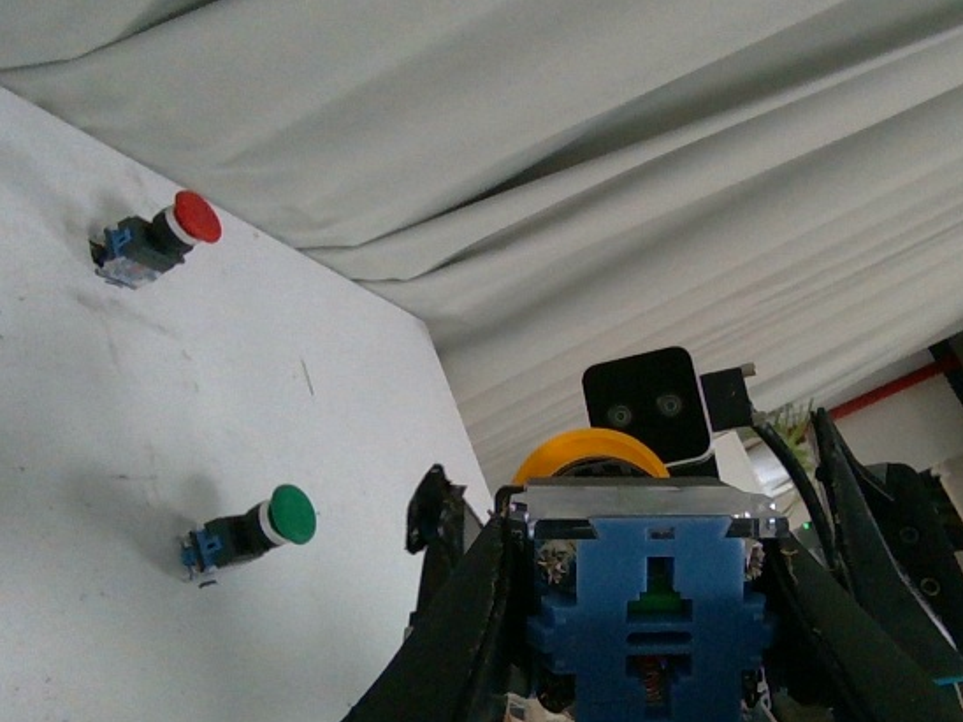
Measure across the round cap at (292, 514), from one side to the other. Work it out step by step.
Physical size ≈ 2.9 cm
Edge pixels: (283, 535), (303, 494)
Size in pixels = √((303 − 283)² + (535 − 494)²) = 46 px
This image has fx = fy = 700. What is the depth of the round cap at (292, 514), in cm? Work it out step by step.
Distance = focal length × physical size ÷ size in pixels = 700 × 2.9 ÷ 46 = 44.1 cm
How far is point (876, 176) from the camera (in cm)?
97.6
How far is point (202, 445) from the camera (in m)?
0.482
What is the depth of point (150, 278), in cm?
48.0
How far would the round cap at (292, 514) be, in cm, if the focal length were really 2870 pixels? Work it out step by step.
Distance = focal length × physical size ÷ size in pixels = 2870 × 2.9 ÷ 46 = 180.9 cm
